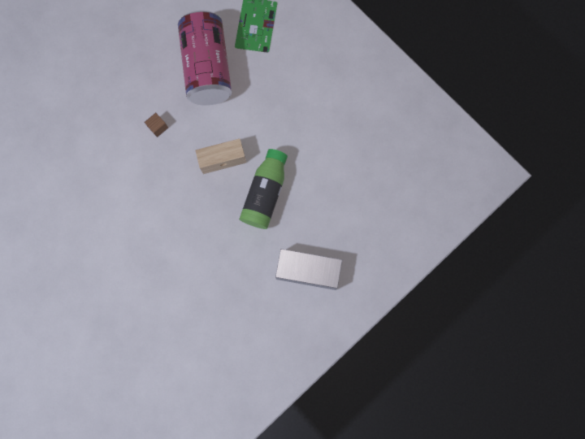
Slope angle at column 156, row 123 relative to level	1 degree
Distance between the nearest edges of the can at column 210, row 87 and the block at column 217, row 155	68 millimetres
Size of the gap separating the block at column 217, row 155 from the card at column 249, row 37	151 millimetres
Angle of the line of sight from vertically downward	11 degrees
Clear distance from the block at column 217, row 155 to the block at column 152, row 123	64 millimetres
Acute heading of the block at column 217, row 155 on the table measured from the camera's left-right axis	15 degrees
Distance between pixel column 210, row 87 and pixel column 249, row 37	133 millimetres
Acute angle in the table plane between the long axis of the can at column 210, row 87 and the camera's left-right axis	82 degrees
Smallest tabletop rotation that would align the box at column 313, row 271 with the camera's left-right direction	10 degrees
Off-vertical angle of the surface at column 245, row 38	90 degrees
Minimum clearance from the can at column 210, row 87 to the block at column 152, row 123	47 millimetres
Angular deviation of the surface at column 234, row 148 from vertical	90 degrees
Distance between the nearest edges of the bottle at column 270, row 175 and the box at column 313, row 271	36 millimetres
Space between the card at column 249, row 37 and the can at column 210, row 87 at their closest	22 millimetres
